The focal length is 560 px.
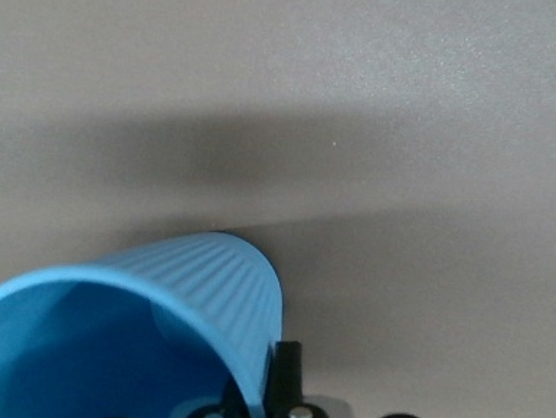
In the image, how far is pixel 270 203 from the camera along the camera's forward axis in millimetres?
224

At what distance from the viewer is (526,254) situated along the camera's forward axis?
0.22 meters

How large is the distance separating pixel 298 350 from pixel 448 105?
113 millimetres

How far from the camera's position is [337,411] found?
23.9 cm

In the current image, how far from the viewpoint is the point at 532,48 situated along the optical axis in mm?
203

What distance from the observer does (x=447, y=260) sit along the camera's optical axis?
8.71 inches

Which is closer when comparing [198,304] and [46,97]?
[198,304]

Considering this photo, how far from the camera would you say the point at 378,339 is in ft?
0.76

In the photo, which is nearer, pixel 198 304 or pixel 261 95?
pixel 198 304

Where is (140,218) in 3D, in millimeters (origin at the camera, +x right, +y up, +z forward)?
(-56, -3, 231)

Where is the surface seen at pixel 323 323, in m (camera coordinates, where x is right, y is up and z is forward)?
(0.019, -0.047, 0.231)

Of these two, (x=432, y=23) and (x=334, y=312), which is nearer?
(x=432, y=23)

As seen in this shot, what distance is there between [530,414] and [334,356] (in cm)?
8.4

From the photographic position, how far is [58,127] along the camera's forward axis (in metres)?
0.23

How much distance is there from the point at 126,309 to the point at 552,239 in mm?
167

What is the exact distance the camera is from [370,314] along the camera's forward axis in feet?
0.75

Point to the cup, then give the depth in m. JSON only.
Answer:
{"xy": [117, 348], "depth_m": 0.205}

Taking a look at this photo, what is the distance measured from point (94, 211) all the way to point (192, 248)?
7.1 centimetres
